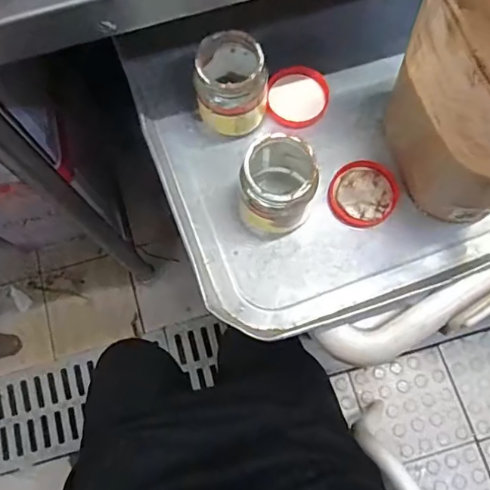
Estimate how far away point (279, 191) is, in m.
0.422
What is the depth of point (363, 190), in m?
0.480
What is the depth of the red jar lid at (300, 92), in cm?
51.7
